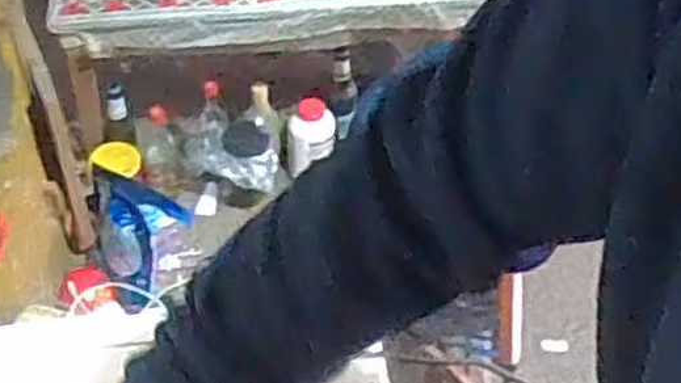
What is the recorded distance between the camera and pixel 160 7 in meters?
1.519

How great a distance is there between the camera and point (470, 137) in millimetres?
379

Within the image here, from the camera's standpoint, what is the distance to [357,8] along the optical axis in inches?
62.32

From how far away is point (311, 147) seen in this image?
6.024 feet

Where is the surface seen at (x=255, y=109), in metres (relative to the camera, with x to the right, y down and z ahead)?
(-0.177, -0.168, 1.813)

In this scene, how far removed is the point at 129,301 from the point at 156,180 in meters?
0.384

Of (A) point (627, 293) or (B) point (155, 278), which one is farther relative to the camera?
(B) point (155, 278)

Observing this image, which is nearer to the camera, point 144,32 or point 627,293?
point 627,293

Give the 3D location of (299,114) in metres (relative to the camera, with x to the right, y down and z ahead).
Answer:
(-0.086, -0.158, 1.831)

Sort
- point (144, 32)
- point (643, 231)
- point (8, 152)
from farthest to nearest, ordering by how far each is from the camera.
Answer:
point (144, 32), point (8, 152), point (643, 231)

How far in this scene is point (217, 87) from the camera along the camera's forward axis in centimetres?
173.6

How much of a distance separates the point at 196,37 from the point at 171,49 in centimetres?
5.2

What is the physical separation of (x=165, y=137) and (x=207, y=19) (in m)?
0.338

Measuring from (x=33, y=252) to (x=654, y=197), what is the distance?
119.1 centimetres

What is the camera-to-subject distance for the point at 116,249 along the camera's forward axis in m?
1.607

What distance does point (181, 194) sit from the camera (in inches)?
70.05

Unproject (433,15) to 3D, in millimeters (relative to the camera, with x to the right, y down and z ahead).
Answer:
(161, -316, 1612)

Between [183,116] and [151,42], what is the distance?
0.793 ft

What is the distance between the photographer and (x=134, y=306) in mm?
1407

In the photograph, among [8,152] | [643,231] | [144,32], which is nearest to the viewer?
[643,231]

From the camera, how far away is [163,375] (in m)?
0.474

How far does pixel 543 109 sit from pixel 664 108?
2.73 inches

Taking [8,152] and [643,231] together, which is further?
[8,152]
